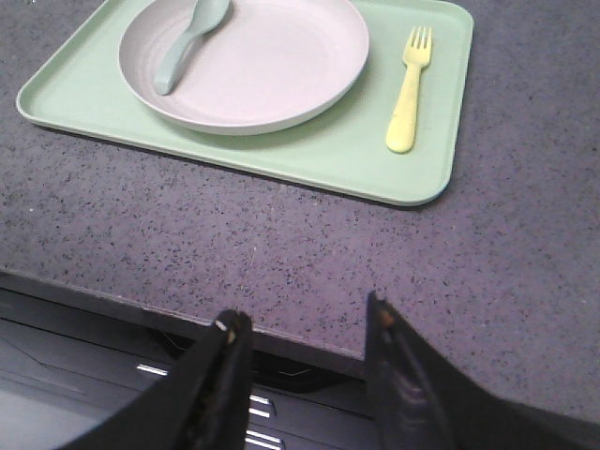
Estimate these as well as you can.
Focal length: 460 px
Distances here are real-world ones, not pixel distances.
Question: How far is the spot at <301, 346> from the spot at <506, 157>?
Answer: 221 mm

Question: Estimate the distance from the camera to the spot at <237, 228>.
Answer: 337 mm

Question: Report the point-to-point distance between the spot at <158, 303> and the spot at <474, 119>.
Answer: 291 mm

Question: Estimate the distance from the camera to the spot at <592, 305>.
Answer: 295 mm

